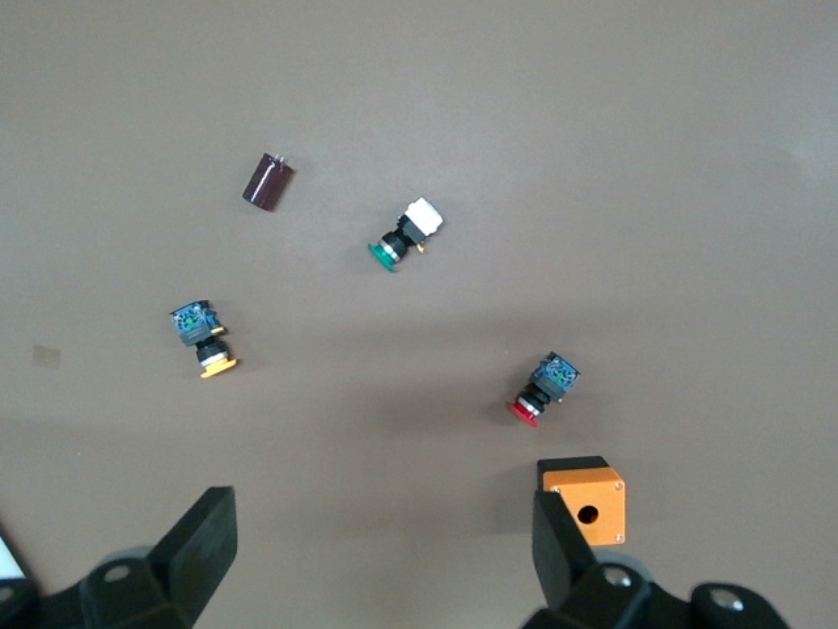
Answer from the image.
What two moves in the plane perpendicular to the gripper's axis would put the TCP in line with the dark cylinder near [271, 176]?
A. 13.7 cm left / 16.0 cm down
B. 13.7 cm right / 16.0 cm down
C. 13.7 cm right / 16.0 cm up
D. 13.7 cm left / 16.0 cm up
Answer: D.
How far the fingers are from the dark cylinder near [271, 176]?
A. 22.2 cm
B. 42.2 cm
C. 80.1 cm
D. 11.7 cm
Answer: B.
